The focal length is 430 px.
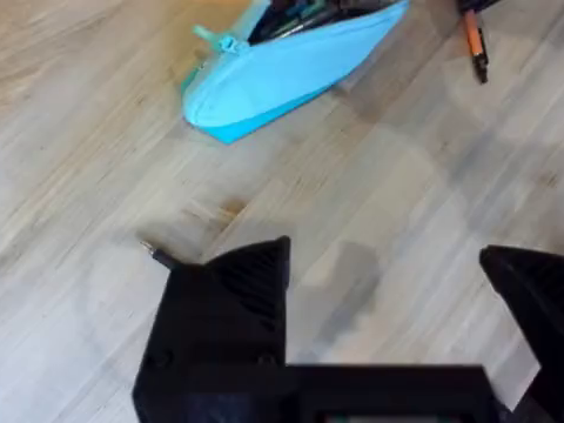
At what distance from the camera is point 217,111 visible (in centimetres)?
39.0

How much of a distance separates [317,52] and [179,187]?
18.1cm

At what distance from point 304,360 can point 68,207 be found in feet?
0.882

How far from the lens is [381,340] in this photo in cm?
43.7

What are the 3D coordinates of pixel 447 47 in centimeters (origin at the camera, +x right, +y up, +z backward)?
(18.9, 18.8, -48.9)

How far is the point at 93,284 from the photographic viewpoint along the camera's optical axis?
39.9 cm

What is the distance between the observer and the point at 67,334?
391 millimetres

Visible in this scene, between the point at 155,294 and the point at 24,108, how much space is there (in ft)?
0.700

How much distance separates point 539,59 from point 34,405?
64.8cm

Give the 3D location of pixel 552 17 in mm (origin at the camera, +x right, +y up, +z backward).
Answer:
(332, 238, -520)

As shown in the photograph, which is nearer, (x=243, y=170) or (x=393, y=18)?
(x=393, y=18)

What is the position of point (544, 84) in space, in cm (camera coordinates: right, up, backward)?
(31.4, 15.2, -50.6)

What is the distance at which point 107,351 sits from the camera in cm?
39.4

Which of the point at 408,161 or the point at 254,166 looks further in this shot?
the point at 408,161

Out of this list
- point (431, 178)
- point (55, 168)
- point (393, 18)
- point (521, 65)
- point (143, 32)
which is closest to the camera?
point (393, 18)

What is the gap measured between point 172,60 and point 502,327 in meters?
0.448

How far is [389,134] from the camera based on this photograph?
0.465m

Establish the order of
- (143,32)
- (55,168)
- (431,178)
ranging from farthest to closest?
1. (431,178)
2. (143,32)
3. (55,168)

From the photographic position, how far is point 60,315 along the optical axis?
0.392 meters

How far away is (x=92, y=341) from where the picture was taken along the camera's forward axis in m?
0.393

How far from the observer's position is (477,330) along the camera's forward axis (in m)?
0.456

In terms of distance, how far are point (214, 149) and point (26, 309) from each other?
0.737ft
